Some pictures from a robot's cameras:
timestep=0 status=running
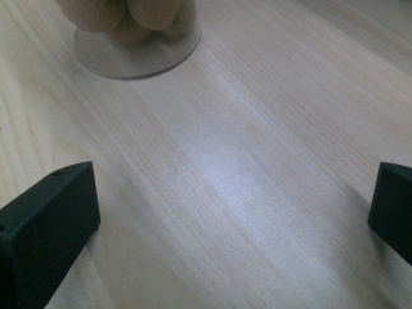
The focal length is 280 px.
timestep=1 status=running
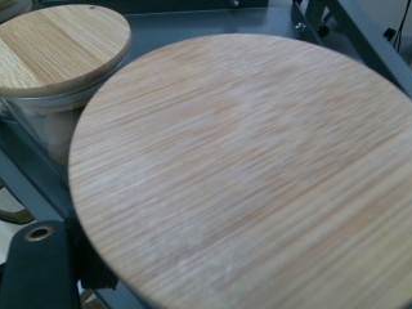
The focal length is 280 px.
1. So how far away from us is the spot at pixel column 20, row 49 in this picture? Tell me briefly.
Estimated at 11.6 cm.
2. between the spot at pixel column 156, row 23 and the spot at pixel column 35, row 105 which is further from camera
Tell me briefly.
The spot at pixel column 156, row 23, I'd say.
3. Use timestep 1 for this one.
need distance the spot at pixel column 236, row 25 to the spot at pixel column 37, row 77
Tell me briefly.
Approximately 21.3 cm.
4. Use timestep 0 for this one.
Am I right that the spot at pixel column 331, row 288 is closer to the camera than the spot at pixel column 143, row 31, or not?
yes
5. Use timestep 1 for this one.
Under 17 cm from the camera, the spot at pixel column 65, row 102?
yes
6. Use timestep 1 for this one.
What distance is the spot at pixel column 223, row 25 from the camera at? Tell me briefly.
27.2 cm, roughly.
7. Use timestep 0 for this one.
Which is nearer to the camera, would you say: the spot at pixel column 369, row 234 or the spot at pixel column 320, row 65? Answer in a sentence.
The spot at pixel column 369, row 234 is closer to the camera.
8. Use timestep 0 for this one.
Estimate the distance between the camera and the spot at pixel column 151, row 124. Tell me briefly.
Around 15.2 cm.
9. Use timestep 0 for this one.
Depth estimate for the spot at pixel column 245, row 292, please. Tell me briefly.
Around 11.1 cm.
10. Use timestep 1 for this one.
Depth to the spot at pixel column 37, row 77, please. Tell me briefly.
The depth is 10.6 cm.
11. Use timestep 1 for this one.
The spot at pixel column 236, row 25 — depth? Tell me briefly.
It's about 27.1 cm away.
